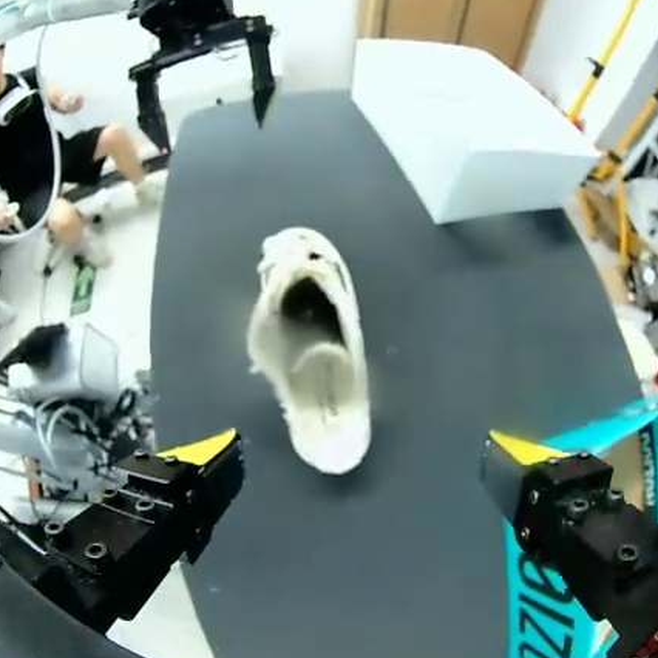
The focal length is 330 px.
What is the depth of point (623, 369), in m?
0.389
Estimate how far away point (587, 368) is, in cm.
38.2
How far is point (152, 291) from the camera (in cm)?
35.8
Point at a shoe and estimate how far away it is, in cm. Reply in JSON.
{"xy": [305, 329], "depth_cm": 29.7}
